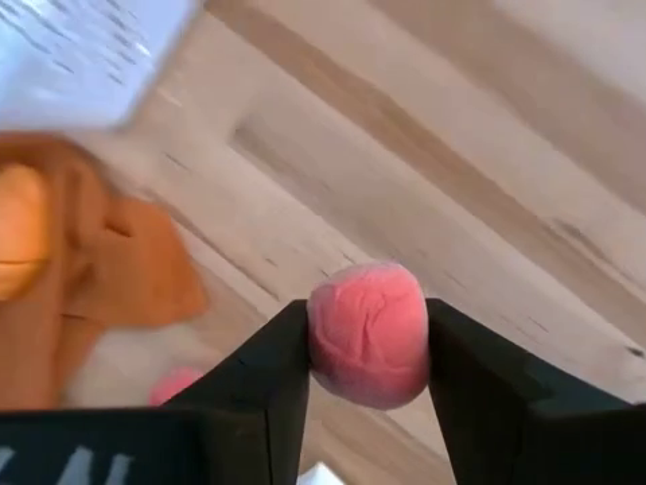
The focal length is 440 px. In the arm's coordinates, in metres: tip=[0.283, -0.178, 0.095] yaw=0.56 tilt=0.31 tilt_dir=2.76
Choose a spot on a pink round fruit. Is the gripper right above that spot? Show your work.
Pink round fruit: pixel (368, 334)
Spot straight below the gripper: (373, 317)
Offset right in the image: about 0.001 m
Offset up in the image: about 0.003 m
Image right, in the arm's axes = (cos(yaw), sin(yaw)) = (cos(0.56), sin(0.56)) = (0.847, 0.531)
Image up, in the arm's axes = (-sin(yaw), cos(yaw)) = (-0.531, 0.847)
Move = offset right * image right + offset up * image up = 0.001 * (0.847, 0.531) + 0.003 * (-0.531, 0.847) = (-0.001, 0.003) m
Goal = tip + move = (0.283, -0.178) + (-0.001, 0.003) = (0.282, -0.175) m
Length of the move = sqrt((-0.001)^2 + 0.003^2) = 0.003 m
Lined up (within 0.02 m)? 0.003 < 0.02, so yes
